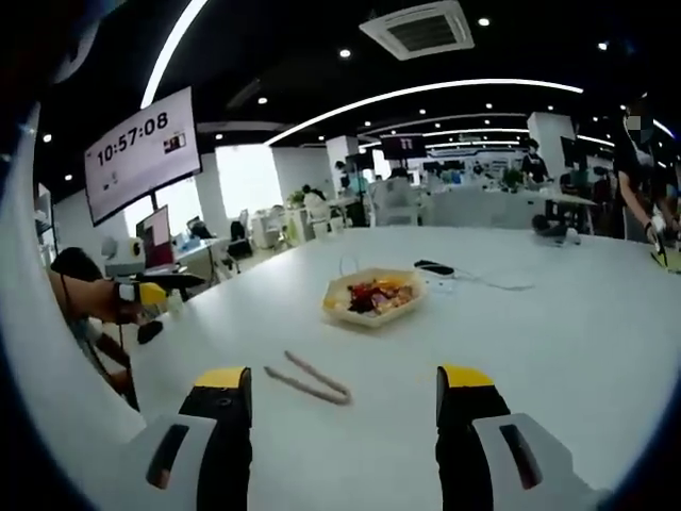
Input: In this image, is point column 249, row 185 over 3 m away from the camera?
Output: Yes.
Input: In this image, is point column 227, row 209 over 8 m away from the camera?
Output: No.
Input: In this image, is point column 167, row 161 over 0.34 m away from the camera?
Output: Yes.
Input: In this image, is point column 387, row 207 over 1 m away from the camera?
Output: Yes.
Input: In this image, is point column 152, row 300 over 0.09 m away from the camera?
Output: Yes.
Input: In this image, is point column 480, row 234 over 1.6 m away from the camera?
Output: No.
